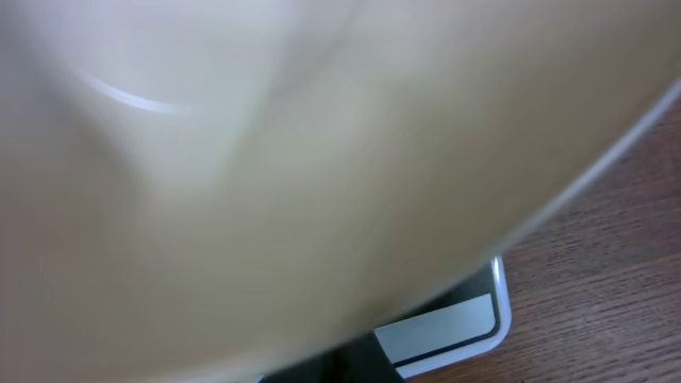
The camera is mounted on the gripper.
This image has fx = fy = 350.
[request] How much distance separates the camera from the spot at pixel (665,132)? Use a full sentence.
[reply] From the viewpoint of this photo, the spot at pixel (665,132) is 145 mm away.
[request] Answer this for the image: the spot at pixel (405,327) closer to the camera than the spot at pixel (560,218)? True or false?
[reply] True
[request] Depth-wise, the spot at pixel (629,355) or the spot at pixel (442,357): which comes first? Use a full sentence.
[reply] Between the spot at pixel (629,355) and the spot at pixel (442,357), the one more in the foreground is the spot at pixel (442,357).
